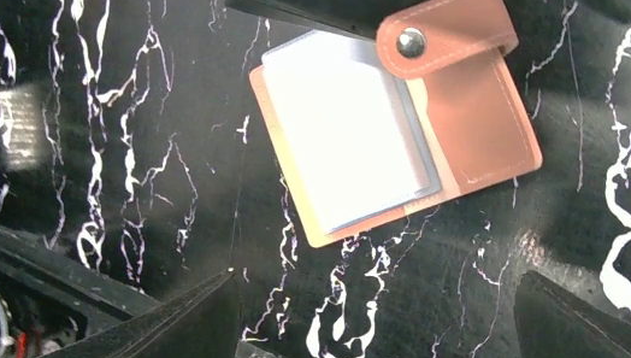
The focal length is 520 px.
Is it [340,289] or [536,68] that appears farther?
[340,289]

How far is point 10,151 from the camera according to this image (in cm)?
44.4

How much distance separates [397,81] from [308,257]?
4.49 inches

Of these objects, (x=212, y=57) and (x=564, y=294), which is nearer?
(x=564, y=294)

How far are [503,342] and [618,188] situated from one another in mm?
92

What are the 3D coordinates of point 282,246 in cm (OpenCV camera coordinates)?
(-1.8, 4.0, 31.0)

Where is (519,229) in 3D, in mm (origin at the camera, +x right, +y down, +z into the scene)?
(96, 24, 234)

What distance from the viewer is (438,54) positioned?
17.0 centimetres

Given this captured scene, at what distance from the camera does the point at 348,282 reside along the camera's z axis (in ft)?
0.946

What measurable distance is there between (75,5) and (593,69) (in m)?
0.333

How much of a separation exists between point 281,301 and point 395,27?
19.6 cm

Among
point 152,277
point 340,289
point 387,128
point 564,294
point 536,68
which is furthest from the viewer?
point 152,277

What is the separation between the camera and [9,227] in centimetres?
45.8

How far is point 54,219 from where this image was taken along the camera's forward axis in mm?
424

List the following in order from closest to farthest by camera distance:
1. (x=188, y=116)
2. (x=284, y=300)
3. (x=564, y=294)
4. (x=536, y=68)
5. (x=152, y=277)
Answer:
1. (x=564, y=294)
2. (x=536, y=68)
3. (x=284, y=300)
4. (x=188, y=116)
5. (x=152, y=277)

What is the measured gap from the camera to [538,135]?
0.226 m

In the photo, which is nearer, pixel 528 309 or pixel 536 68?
pixel 528 309

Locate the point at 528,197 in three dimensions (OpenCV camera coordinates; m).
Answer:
(0.098, 0.008, 0.231)

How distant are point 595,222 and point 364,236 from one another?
11.7cm

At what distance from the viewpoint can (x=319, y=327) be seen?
0.302 m

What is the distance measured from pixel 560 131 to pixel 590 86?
23 mm

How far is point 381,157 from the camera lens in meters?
0.249

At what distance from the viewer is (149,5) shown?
34.6 centimetres
